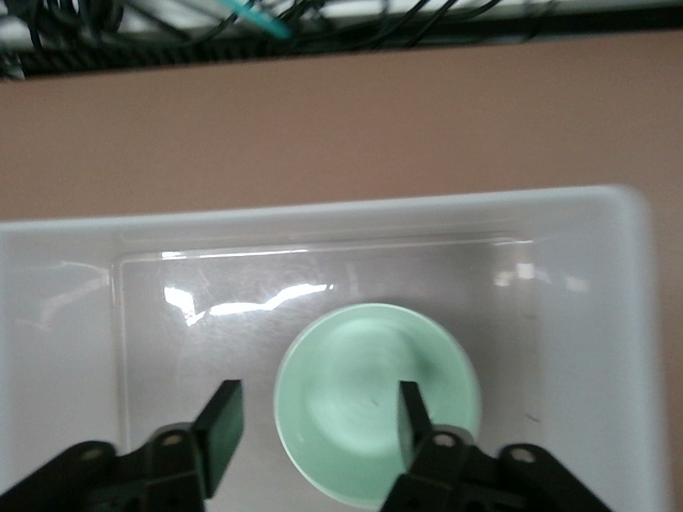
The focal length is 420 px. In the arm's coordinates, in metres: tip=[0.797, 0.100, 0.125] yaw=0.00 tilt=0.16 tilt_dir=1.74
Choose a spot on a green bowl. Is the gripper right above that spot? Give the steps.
Green bowl: at (345, 365)
Where the gripper would land: (335, 363)
Error right in the image ≈ 0.006 m
Error up in the image ≈ -0.002 m
Image right, in the arm's axes = (cos(yaw), sin(yaw)) = (cos(0.00), sin(0.00)) = (1.000, 0.000)
Image up, in the arm's axes = (-sin(yaw), cos(yaw)) = (0.000, 1.000)
Move = error right × image right + error up × image up = 0.006 × (1.000, 0.000) + (-0.002) × (0.000, 1.000) = (0.006, -0.002) m
New position = tip + move = (0.797, 0.100) + (0.006, -0.002) = (0.803, 0.098) m
Length of the move = √(0.006² + (-0.002)²) = 0.006 m
Lined up (within 0.02 m)? 0.006 < 0.02, so yes
